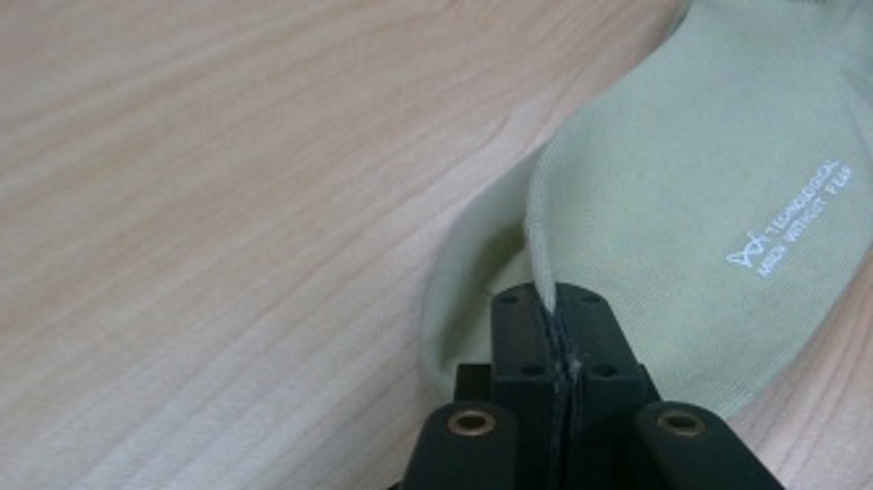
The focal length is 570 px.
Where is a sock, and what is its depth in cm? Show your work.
Pixel: (696, 200)
Edges: (605, 94), (817, 327)
Size in pixels = √((817 - 605)² + (327 - 94)²) = 315 px
Physical size ≈ 7.9 cm
Depth = focal length · physical size / size in pixels = 570 · 7.9 / 315 = 14.3 cm
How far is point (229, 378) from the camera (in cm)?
13.6
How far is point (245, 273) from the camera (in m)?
0.15
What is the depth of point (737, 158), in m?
0.15
